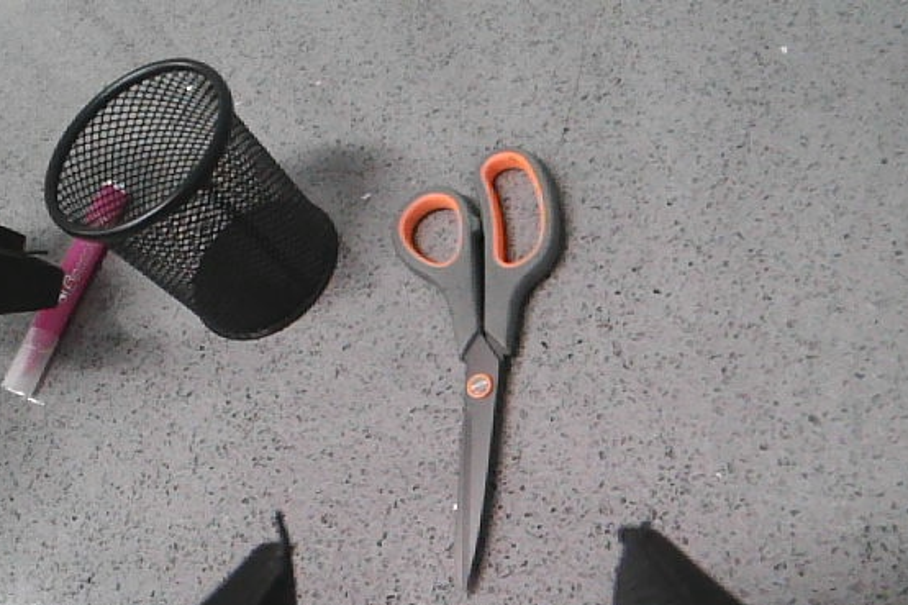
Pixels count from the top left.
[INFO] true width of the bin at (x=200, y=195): 7.5 centimetres.
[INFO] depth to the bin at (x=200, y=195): 31.2 centimetres.
